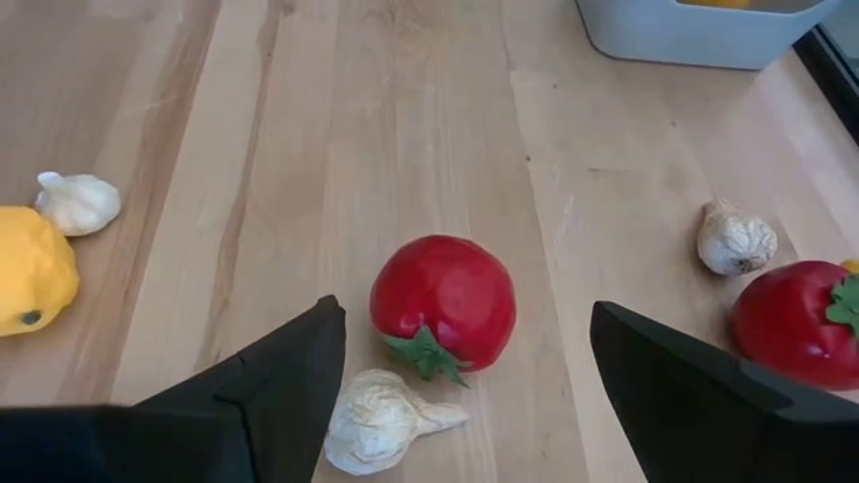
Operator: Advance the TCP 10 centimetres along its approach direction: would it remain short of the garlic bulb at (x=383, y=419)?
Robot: No
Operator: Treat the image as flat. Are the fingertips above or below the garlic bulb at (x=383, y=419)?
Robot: Above
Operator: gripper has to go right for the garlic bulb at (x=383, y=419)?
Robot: No
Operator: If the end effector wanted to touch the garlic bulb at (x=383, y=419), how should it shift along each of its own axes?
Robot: Left: 3.1 centimetres, down: 7.6 centimetres, forward: 4.8 centimetres
